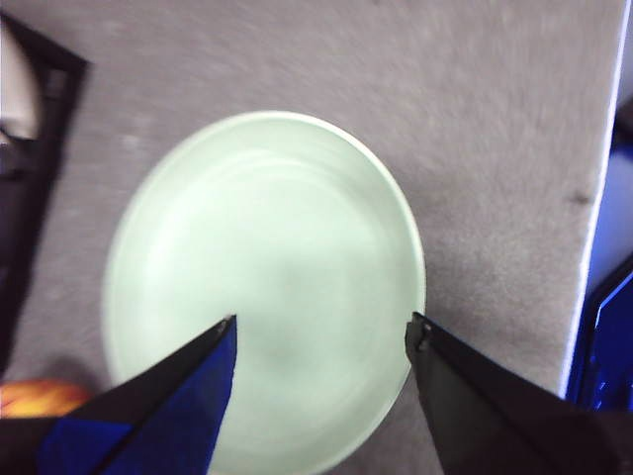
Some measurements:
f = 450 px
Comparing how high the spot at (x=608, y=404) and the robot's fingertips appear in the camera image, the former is lower.
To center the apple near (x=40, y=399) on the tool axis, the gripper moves 167 mm to the left and 110 mm down.
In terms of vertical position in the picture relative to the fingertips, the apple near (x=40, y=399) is further down.
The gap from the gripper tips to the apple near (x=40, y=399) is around 224 mm.
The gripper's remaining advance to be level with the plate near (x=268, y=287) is 120 mm.
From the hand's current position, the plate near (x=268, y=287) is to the left.
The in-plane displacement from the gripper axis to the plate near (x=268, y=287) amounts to 32 mm to the left and 47 mm down.
